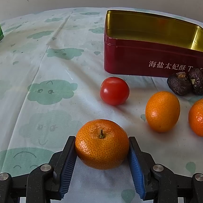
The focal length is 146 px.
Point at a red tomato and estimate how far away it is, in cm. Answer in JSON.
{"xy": [114, 91], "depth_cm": 14.4}
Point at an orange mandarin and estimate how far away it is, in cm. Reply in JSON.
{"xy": [102, 144], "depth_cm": 9.6}
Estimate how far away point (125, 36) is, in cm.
28.2
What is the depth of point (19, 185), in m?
0.06
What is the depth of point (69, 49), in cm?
24.6
